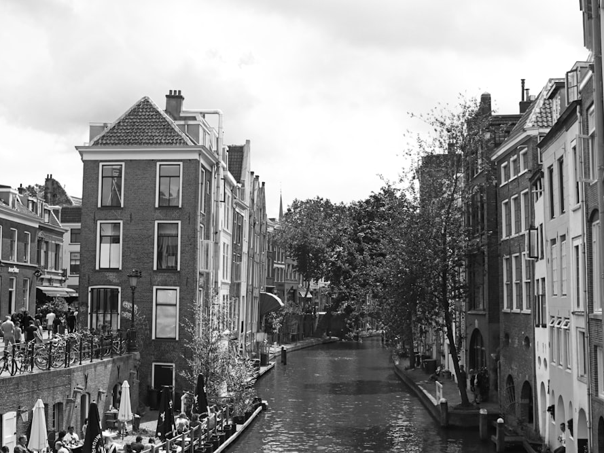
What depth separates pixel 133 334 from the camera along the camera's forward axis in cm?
3665

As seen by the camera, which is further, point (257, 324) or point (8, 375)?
point (257, 324)

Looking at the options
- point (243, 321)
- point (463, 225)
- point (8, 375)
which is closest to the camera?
point (8, 375)

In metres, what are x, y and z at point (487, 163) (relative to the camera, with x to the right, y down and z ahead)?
(10.15, -3.46, 43.34)

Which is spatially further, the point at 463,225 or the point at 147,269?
the point at 463,225

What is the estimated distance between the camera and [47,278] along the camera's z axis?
58.5 m

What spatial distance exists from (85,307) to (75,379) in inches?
485

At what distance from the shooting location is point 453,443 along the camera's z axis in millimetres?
34655

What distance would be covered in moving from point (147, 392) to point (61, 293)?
21.1 metres

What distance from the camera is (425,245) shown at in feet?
139

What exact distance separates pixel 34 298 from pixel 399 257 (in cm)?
2576

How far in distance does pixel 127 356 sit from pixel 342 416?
1283 centimetres

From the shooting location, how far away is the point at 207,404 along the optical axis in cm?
3465

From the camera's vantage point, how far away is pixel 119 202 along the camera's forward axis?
4057 cm

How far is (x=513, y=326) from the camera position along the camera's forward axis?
38094mm

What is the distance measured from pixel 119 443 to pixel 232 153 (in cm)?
3626

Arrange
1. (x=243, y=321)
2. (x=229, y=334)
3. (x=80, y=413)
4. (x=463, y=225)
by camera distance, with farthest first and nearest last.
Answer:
(x=243, y=321) → (x=463, y=225) → (x=229, y=334) → (x=80, y=413)

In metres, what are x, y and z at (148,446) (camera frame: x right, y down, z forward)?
(-5.26, 7.54, 27.02)

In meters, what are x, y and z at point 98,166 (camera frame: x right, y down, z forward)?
(-10.47, -3.12, 40.63)

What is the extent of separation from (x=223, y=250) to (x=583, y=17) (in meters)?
34.1

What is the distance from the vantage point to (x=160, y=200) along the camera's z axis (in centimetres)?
4047

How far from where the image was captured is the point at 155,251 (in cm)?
4034

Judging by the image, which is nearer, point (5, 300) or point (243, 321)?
point (5, 300)
